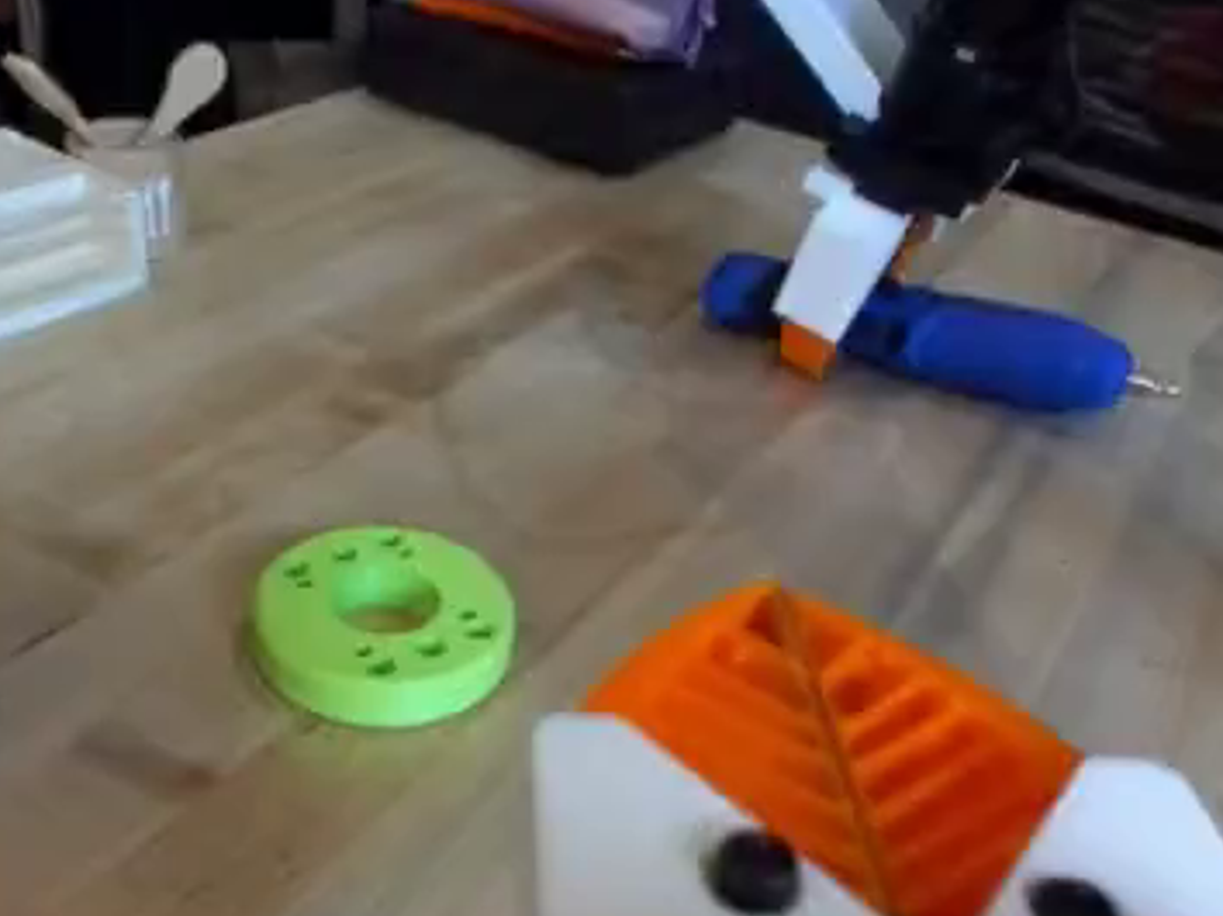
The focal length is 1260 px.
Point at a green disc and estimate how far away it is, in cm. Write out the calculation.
Position in the image: (381, 599)
Opposite edges: (253, 627), (513, 627)
Apparent span = 513 - 253 = 260 px
Physical span ~ 8.5 cm
Depth = focal length * physical span / apparent span = 1260 * 8.5 / 260 = 41.2 cm
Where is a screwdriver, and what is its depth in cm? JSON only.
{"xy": [1010, 354], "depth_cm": 59.4}
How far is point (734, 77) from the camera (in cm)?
88.9
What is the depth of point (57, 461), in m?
0.507
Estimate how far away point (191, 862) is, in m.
0.352
